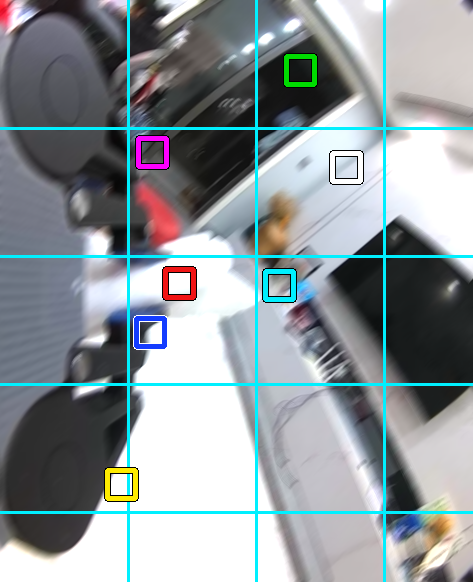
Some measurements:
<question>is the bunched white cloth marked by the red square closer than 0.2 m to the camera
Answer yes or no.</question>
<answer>Yes.</answer>
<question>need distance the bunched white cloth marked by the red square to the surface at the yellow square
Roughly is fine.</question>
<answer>Approximately 0.2 m.</answer>
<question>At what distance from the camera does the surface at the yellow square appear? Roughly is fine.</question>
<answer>It's roughly 0.2 m from the lens.</answer>
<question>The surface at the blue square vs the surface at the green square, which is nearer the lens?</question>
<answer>The surface at the blue square is the nearer one.</answer>
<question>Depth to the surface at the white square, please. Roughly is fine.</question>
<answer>The surface at the white square sits about 2.5 m away.</answer>
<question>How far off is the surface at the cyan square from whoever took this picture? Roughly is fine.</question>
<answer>Close to 2.2 m.</answer>
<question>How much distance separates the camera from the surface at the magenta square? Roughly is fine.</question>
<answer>2.3 m or so.</answer>
